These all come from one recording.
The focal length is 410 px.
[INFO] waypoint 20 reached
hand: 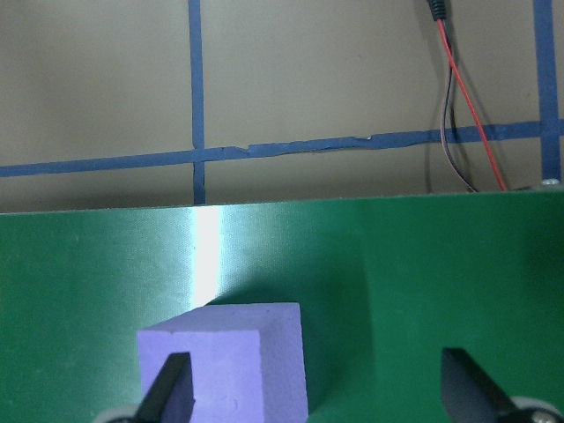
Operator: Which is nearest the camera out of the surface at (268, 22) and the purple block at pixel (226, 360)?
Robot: the purple block at pixel (226, 360)
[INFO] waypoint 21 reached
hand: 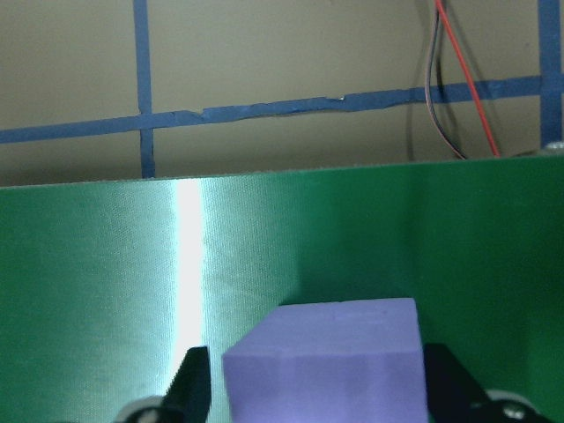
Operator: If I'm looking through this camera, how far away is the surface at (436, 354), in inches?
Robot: 5.4 in
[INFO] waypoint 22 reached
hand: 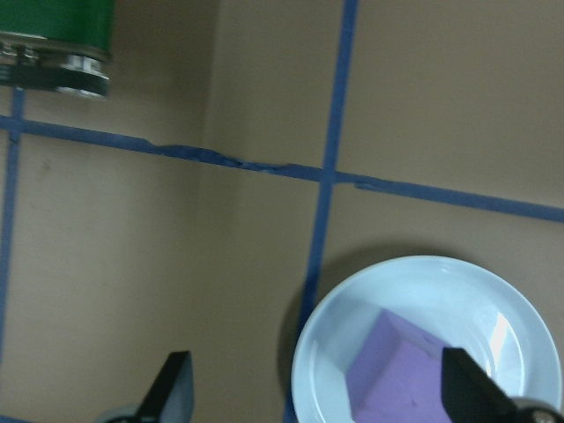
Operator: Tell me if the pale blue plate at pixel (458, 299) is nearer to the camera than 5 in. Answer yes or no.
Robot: no
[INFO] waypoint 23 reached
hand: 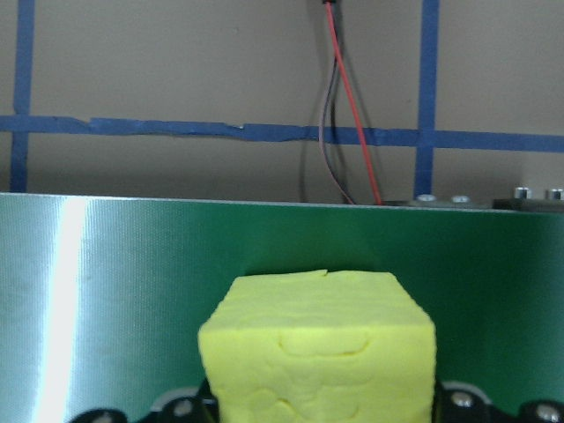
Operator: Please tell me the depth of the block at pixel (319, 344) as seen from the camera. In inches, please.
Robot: 4.4 in
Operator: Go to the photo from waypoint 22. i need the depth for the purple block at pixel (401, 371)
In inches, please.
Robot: 10.6 in
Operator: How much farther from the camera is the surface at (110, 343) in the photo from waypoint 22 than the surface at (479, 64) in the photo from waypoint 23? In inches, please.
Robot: 3.3 in
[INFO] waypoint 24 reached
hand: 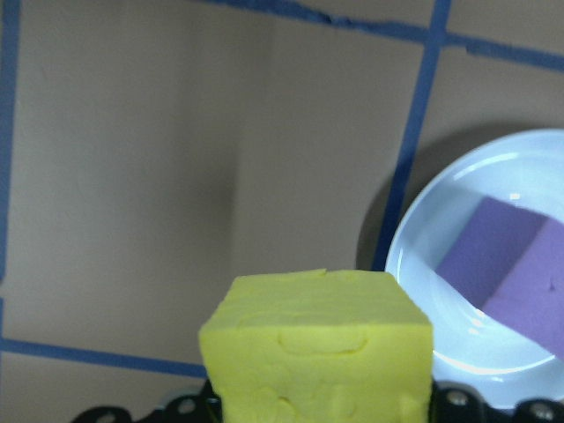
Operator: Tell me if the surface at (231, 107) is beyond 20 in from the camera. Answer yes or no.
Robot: no
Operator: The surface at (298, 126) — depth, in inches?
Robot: 9.9 in
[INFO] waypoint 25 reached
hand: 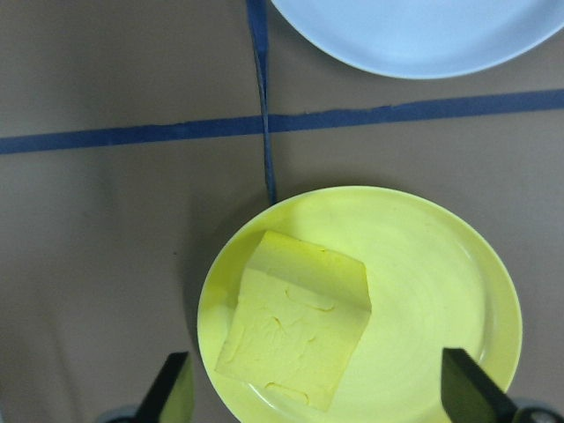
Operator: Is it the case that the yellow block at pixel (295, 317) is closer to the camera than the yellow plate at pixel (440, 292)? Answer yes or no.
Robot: yes
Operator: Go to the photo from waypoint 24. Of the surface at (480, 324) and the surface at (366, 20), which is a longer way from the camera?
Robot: the surface at (480, 324)
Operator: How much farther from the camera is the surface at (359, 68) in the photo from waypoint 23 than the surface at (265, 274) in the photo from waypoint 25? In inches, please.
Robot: 1.6 in
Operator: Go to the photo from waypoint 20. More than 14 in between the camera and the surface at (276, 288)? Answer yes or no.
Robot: no
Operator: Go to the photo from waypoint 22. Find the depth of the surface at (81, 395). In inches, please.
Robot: 12.9 in
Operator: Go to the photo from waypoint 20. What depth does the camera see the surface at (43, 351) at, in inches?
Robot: 10.7 in
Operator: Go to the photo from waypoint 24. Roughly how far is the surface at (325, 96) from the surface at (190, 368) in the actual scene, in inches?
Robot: 8.1 in
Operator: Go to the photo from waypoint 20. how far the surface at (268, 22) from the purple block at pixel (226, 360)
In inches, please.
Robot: 9.4 in
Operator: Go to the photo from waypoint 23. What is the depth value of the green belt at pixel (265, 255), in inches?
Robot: 6.6 in
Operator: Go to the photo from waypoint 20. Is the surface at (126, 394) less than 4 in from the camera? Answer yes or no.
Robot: no
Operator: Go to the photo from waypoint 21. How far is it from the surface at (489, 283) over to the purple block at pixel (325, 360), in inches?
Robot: 3.1 in
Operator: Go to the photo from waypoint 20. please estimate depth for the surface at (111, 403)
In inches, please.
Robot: 10.0 in
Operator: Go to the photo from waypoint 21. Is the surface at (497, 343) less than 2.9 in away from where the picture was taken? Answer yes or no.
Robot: no
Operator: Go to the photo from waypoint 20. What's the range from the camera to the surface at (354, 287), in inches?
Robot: 8.3 in
